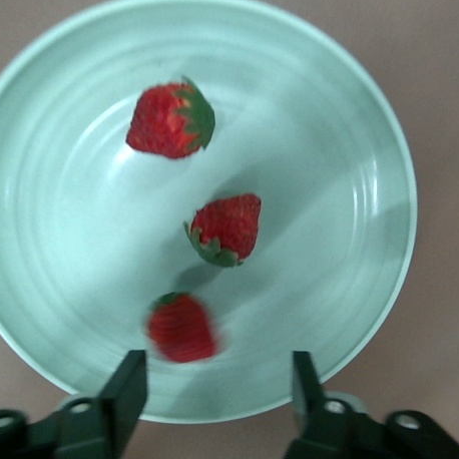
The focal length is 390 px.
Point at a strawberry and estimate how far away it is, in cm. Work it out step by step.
Pixel: (172, 122)
Endpoints: (136, 106), (213, 130)
Apparent size = √((213 − 136)² + (130 − 106)²) = 81 px
Real size ≈ 3.3 cm
Distance from the camera = focal length × real size / apparent size = 390 × 3.3 / 81 = 15.9 cm
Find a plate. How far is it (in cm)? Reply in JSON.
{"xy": [72, 239], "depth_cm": 18.4}
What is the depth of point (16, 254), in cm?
17.5
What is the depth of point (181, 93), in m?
0.151
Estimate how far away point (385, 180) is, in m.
0.178
